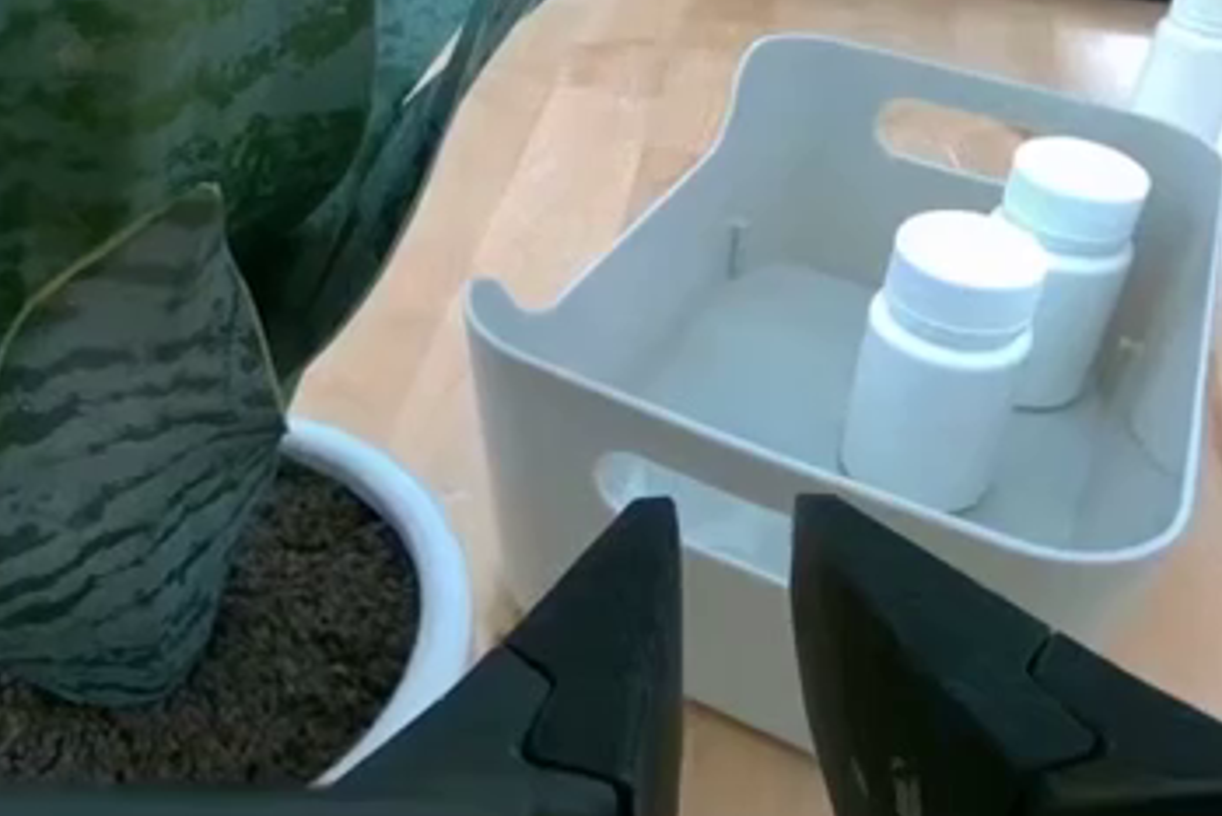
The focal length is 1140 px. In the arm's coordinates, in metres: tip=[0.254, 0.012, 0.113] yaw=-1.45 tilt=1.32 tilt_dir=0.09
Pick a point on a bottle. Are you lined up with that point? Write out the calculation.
Bottle: pixel (950, 306)
Going straight down, the gripper lands: below the picture
Offset right in the picture ≈ 0.070 m
Offset up in the picture ≈ 0.135 m
Picture right, in the arm's axes = (cos(yaw), sin(yaw)) = (cos(-1.45), sin(-1.45)) = (0.121, -0.993)
Picture up, in the arm's axes = (-sin(yaw), cos(yaw)) = (0.993, 0.121)
Move = offset right × picture right + offset up × picture up = 0.070 × (0.121, -0.993) + 0.135 × (0.993, 0.121) = (0.143, -0.053) m
New position = tip + move = (0.254, 0.012) + (0.143, -0.053) = (0.397, -0.041) m
Length of the move = √(0.143² + (-0.053)²) = 0.153 m
Lined up (within 0.02 m)? 0.153 ≥ 0.02, so no
